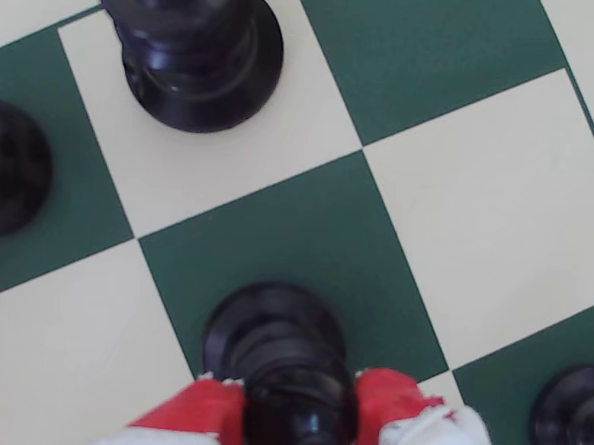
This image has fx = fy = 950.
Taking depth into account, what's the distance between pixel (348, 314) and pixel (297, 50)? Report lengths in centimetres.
Estimated: 4.1 cm.
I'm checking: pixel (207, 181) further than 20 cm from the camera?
no
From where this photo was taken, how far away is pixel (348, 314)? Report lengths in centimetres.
Roughly 14.1 cm.
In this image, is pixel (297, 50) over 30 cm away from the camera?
no
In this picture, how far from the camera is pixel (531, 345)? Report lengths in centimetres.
Around 14.2 cm.
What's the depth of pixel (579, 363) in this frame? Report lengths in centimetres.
It's 14.2 cm away.
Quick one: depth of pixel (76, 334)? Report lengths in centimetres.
Somewhere near 14.0 cm.
